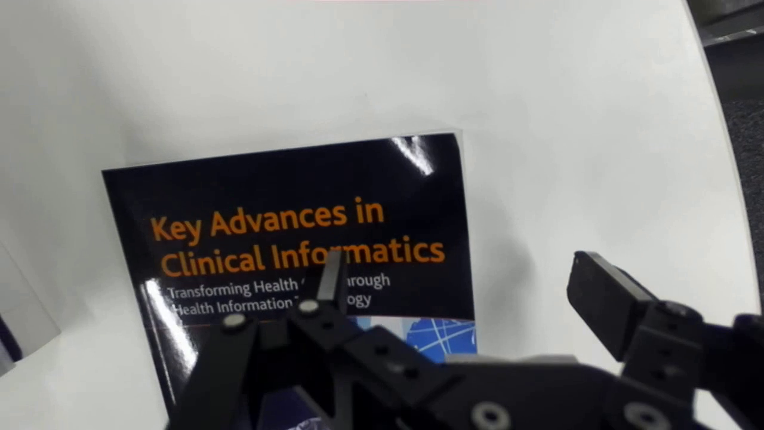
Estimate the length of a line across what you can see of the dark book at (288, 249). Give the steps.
Physical span ~ 16.3 cm
Opposite edges: (135, 291), (465, 202)
Apparent span = sqrt((465 - 135)**2 + (291 - 202)**2) = 342 px
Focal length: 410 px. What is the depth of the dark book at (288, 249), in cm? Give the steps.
Depth = focal length * physical span / apparent span = 410 * 16.3 / 342 = 19.5 cm
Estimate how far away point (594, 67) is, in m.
0.158
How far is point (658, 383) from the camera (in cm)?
8.0
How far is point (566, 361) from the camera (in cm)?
9.1
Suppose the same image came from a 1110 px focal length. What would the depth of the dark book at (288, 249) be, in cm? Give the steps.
Depth = focal length * physical span / apparent span = 1110 * 16.3 / 342 = 52.9 cm
